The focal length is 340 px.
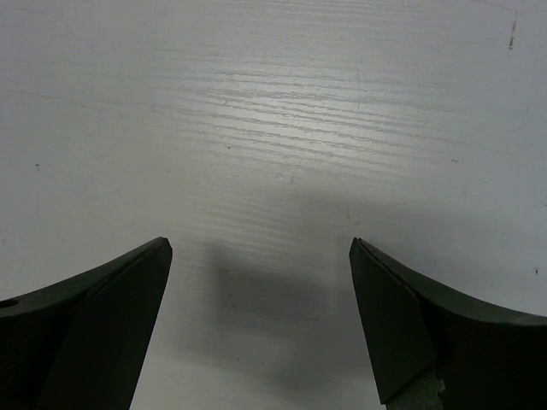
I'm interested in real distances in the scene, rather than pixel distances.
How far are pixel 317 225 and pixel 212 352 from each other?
9.7 centimetres

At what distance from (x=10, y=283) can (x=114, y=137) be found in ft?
0.384

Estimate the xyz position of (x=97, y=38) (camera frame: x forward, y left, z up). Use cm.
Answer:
(18.3, 9.8, 9.5)

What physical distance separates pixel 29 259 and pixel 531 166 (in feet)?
0.930

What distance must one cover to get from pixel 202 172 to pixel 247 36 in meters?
0.074

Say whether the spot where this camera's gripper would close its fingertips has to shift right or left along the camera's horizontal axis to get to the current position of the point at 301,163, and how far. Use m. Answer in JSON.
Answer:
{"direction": "right", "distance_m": 0.021}

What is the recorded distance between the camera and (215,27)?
17.4cm

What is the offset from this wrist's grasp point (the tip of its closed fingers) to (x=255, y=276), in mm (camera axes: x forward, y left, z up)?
(36, 4, -20)

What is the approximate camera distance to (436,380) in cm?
7.3

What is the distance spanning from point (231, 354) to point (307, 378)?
0.045m

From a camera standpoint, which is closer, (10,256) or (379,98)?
(379,98)

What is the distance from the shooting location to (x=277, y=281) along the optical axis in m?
0.184

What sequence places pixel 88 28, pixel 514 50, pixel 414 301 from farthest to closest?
pixel 88 28 > pixel 514 50 > pixel 414 301

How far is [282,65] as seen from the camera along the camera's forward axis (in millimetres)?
171

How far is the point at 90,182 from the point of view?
0.193 meters

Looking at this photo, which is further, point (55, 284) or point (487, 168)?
point (487, 168)

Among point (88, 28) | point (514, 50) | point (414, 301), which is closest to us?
point (414, 301)

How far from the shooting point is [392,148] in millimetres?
168

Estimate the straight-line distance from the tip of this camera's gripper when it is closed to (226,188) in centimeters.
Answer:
4.8

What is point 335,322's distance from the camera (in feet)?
0.596

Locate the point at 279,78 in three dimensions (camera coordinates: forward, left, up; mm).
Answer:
(172, -3, 68)

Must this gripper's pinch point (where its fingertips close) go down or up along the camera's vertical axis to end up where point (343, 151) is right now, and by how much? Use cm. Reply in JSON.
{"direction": "up", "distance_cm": 4.7}

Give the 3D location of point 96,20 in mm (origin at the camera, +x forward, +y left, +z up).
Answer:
(182, 98, 104)

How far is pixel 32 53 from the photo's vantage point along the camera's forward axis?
0.189m

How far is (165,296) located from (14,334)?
0.450 ft

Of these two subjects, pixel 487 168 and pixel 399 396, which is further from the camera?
pixel 487 168

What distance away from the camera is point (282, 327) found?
0.186 metres
